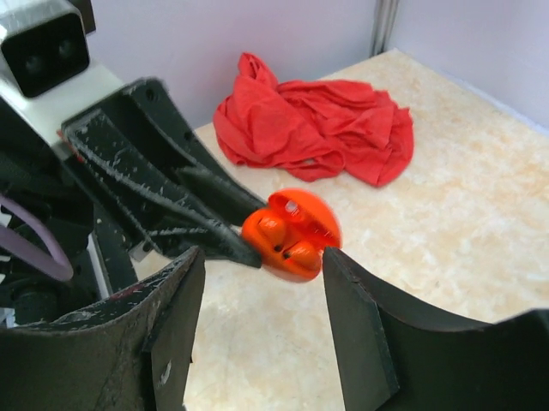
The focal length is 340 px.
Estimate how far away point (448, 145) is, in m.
0.586
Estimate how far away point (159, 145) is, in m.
0.207
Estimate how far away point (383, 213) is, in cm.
50.7
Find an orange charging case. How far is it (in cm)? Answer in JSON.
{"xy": [290, 231], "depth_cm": 17.7}
